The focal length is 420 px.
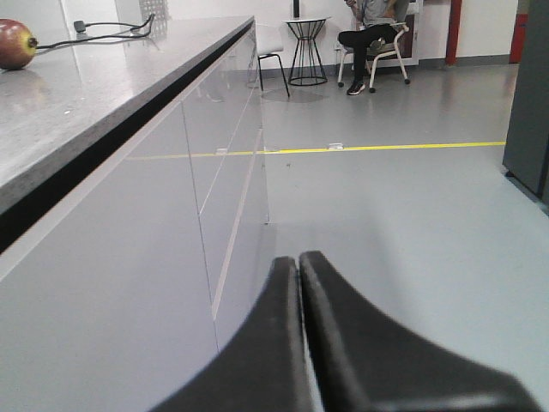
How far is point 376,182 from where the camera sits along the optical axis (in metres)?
2.248

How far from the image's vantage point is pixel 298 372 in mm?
61

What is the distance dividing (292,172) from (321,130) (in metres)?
0.786

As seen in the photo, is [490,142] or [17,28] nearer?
[17,28]

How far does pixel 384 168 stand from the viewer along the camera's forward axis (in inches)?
94.78

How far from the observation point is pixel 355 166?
2452 mm

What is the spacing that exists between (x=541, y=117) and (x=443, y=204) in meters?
0.551

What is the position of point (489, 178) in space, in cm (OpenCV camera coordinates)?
(115.1, -4.0, 218.7)

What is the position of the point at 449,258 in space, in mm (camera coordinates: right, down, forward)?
(693, 273, 1596)

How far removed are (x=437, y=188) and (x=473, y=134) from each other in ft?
2.941

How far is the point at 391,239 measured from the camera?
1.749m

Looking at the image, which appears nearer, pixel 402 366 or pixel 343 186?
pixel 402 366

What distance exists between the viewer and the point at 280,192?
2226mm

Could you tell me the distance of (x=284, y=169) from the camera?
8.228ft

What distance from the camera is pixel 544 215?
5.987 feet

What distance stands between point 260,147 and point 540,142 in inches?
49.32

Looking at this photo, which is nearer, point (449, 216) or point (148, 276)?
point (148, 276)

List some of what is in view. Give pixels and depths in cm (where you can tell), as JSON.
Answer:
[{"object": "countertop", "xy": [77, 103]}, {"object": "apple", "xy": [15, 43], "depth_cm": 64.0}]
